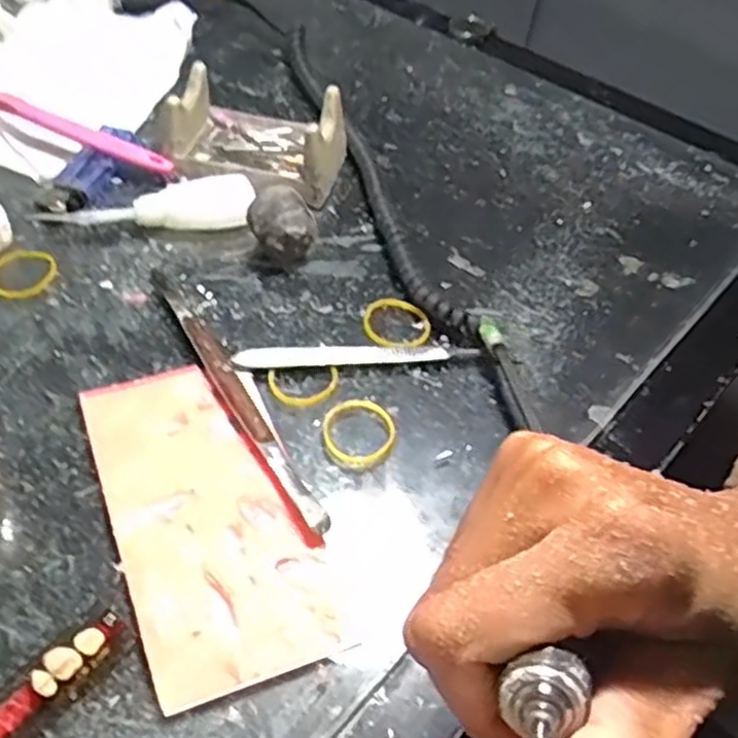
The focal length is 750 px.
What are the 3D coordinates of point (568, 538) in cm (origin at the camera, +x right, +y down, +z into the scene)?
(3.9, 3.4, 15.0)

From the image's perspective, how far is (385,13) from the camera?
610mm

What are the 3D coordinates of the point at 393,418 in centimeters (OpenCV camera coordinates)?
(1.1, 2.3, 34.1)

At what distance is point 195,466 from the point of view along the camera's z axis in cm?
30.8

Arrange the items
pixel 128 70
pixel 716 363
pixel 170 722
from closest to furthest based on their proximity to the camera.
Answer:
1. pixel 170 722
2. pixel 716 363
3. pixel 128 70

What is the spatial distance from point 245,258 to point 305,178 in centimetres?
6.2

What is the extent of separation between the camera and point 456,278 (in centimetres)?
40.7

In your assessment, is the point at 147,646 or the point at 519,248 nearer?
the point at 147,646

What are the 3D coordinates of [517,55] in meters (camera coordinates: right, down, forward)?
(0.106, -0.228, 0.572)

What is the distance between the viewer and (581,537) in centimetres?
14.9

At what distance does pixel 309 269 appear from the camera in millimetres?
402

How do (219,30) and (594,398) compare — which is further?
(219,30)

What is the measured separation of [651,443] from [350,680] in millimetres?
178

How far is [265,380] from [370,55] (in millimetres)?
325

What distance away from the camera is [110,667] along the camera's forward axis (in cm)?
25.5

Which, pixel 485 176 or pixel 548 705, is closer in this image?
pixel 548 705

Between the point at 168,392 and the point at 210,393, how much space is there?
0.062 feet

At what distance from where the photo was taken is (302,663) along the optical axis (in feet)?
0.852

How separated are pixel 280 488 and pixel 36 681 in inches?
4.43

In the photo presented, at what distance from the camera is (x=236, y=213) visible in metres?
0.408

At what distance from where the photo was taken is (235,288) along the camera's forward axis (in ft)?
1.270

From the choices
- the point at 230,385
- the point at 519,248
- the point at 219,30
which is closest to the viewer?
the point at 230,385
